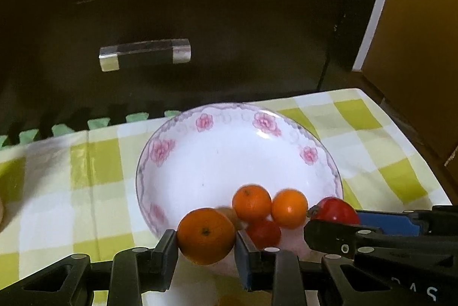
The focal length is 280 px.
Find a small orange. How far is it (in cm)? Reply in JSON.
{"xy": [290, 204], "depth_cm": 22.2}
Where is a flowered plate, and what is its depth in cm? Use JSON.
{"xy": [212, 149], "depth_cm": 28.4}
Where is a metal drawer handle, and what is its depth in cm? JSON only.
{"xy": [158, 52], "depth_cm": 25.1}
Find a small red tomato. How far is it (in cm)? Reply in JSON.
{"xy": [332, 209], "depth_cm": 15.7}
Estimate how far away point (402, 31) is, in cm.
62.0
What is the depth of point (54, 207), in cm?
23.7
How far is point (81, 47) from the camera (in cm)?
24.0
